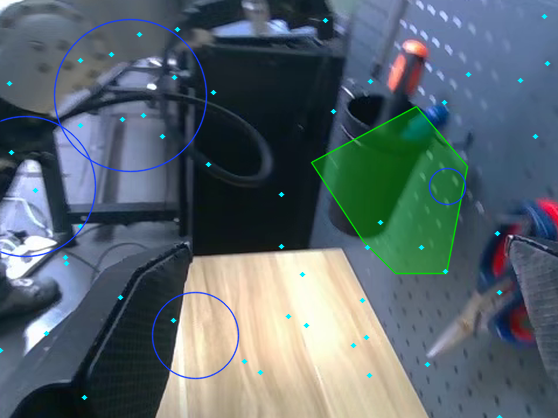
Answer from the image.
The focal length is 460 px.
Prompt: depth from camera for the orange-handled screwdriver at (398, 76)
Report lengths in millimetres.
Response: ~386 mm

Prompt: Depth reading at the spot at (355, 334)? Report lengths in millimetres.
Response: ~536 mm

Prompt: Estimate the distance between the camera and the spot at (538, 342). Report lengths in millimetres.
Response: ~91 mm

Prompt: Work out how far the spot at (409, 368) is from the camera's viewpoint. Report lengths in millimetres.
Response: ~487 mm

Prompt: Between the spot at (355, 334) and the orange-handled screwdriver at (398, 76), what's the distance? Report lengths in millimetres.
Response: ~301 mm

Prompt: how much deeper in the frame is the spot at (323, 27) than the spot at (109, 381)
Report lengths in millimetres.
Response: ~193 mm

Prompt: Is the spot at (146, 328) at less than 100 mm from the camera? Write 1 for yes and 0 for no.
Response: 1

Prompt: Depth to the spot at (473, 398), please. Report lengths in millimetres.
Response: ~380 mm

